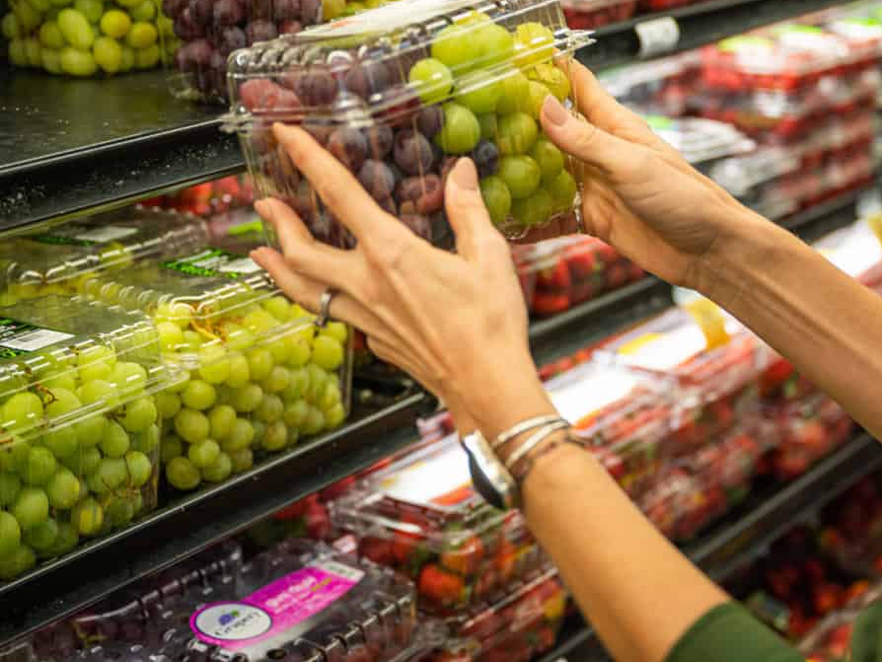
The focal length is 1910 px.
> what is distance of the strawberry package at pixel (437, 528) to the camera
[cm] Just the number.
135.2
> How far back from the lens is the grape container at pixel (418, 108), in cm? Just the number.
96.8
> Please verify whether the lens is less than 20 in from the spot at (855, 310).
no
